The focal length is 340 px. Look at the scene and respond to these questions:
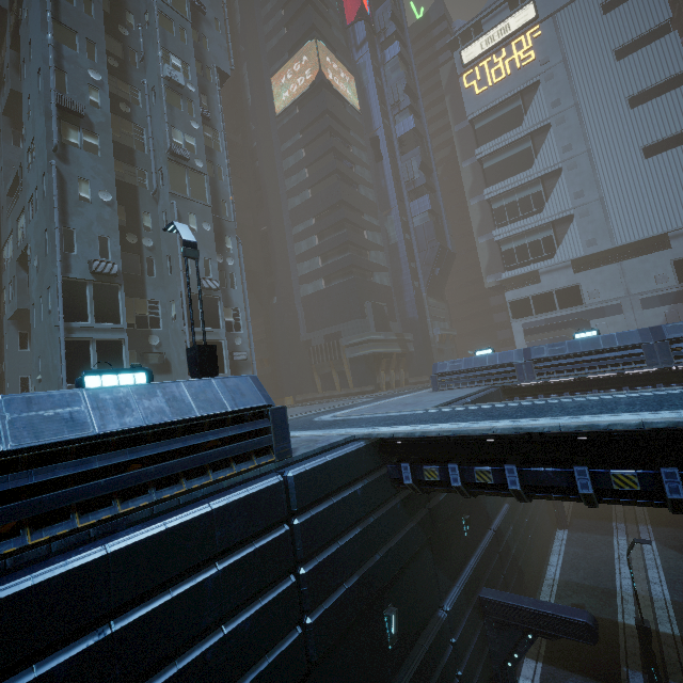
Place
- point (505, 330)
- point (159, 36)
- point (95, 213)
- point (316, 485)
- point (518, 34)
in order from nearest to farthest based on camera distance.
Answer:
point (316, 485) < point (95, 213) < point (159, 36) < point (518, 34) < point (505, 330)

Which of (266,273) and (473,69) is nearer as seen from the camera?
(266,273)

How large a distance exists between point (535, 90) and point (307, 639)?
58648 mm

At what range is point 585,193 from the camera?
1570 inches

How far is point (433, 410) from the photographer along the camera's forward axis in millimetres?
12680

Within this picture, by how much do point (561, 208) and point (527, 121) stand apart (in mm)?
12620

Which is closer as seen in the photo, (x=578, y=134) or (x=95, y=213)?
(x=95, y=213)

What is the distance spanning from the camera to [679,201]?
35.1 m

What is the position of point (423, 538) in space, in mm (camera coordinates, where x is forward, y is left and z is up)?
(10656, -2548, -6144)

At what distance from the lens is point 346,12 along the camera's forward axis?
169ft

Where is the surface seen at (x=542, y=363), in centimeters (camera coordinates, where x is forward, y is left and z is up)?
(2003, -1180, -128)

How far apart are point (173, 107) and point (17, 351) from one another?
1939 cm

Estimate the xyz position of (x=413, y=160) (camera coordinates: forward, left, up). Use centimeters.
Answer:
(4759, -1004, 2521)

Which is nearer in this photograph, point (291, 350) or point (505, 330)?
point (291, 350)

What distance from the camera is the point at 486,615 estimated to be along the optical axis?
41.9ft

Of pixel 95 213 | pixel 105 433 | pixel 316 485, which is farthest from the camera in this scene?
pixel 95 213

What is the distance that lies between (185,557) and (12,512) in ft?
7.42

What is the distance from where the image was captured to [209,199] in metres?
24.1

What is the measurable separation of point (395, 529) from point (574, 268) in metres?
45.7

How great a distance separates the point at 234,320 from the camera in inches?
1013

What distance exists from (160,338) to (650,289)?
46.8 m

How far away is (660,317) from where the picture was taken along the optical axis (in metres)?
35.8

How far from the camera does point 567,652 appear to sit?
1562cm
